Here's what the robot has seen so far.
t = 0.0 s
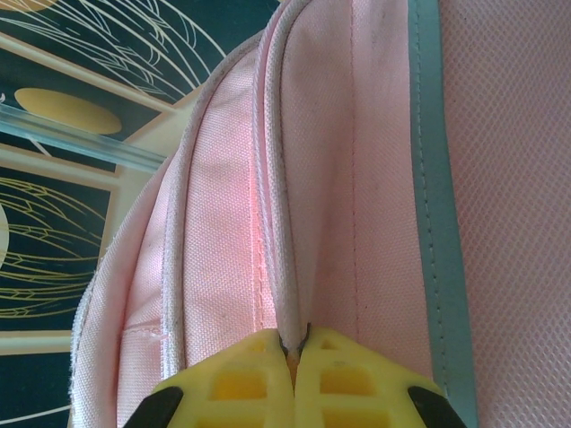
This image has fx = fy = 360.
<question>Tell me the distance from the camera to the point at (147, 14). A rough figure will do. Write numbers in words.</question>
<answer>four hundred one millimetres</answer>
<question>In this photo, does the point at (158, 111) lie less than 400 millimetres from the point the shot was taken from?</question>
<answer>no</answer>
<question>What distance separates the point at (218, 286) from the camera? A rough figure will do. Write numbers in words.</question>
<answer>one hundred fourteen millimetres</answer>
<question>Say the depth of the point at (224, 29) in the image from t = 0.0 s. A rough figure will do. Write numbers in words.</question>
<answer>four hundred sixteen millimetres</answer>
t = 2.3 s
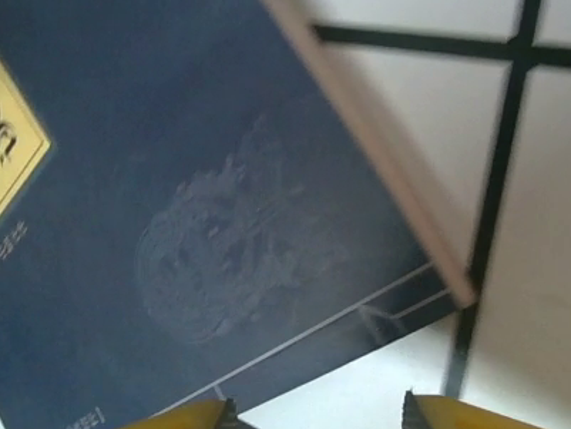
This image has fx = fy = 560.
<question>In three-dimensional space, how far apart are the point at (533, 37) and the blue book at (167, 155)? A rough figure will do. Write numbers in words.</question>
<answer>eighty-three millimetres</answer>
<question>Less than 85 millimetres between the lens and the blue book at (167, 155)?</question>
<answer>no</answer>
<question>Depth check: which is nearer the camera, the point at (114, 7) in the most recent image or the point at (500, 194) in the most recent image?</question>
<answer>the point at (500, 194) in the most recent image</answer>
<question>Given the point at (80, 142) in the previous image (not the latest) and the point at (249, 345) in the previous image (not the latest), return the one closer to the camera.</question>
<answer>the point at (249, 345) in the previous image (not the latest)</answer>
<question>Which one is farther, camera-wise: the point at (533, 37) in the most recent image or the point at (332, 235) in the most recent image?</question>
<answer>the point at (332, 235) in the most recent image</answer>
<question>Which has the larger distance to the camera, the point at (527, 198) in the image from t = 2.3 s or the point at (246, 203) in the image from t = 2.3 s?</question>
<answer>the point at (246, 203) in the image from t = 2.3 s</answer>
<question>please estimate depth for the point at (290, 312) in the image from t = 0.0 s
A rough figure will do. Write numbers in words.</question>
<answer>eighty-eight millimetres</answer>
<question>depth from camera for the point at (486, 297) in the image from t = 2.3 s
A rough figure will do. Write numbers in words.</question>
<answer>one hundred three millimetres</answer>
